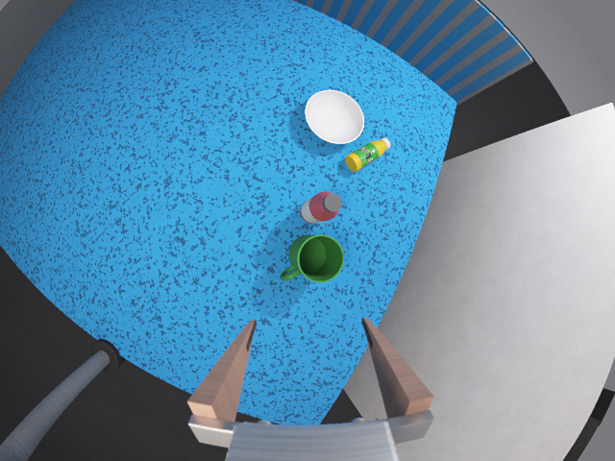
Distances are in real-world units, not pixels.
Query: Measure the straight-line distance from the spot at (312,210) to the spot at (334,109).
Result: Approximately 0.299 meters.
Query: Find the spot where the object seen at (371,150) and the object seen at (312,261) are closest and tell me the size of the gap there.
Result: Approximately 0.174 meters.
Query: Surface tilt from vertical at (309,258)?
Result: Approximately 90 deg.
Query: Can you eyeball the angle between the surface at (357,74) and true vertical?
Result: Approximately 90 deg.
